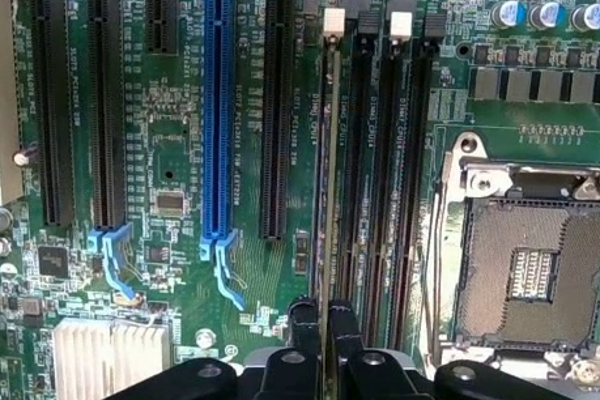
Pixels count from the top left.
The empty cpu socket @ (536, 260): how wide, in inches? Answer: 1.9 in
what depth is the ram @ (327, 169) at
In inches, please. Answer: 7.2 in
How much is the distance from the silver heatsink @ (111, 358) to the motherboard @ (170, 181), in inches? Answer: 2.9 in
